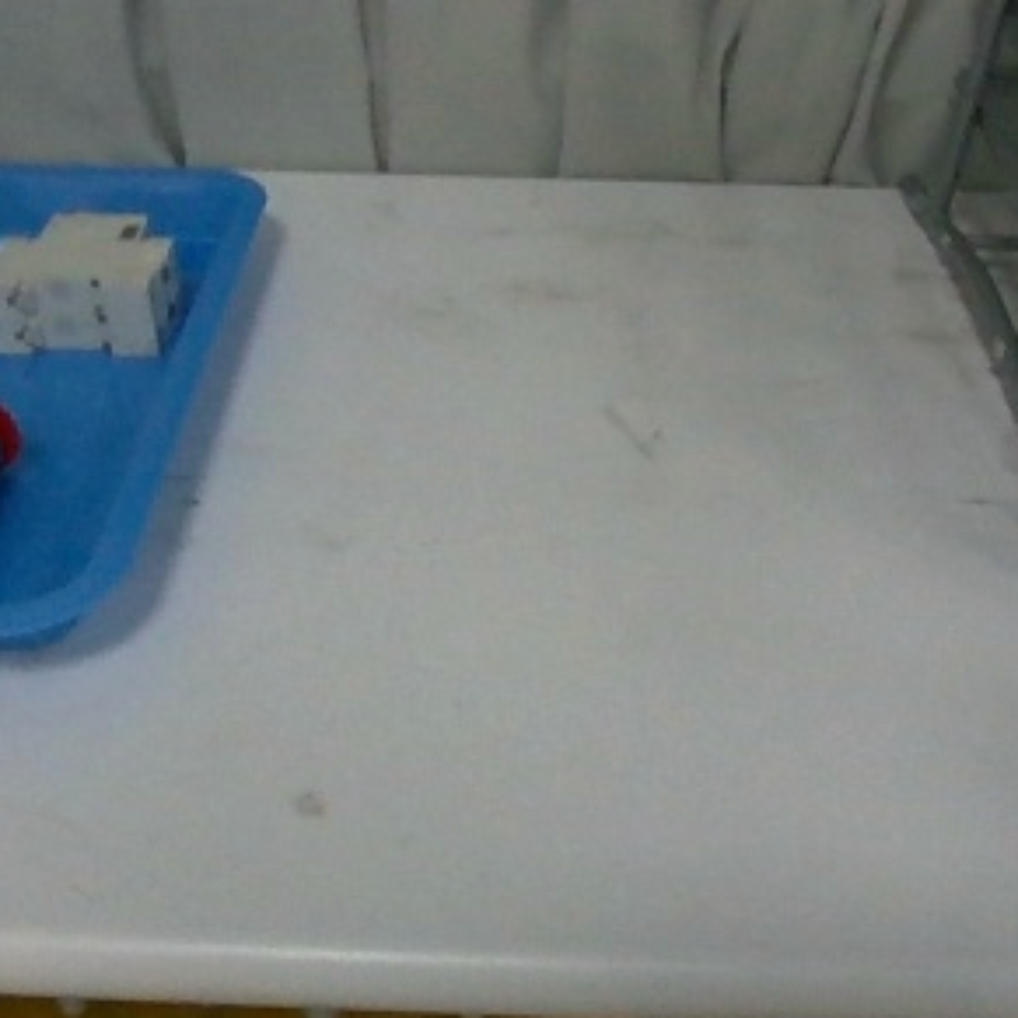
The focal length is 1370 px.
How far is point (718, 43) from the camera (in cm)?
69.0
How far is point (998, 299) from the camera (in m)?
0.613
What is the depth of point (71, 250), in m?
0.622
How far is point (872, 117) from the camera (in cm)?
71.0
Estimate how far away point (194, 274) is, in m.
0.619
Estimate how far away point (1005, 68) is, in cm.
63.4
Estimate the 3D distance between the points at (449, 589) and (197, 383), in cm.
13.0
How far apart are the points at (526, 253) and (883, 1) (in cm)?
21.5
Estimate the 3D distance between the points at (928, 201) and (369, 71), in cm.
29.8
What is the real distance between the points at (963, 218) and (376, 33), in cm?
31.6
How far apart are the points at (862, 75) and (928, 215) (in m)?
0.079
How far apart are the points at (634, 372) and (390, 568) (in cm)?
16.1
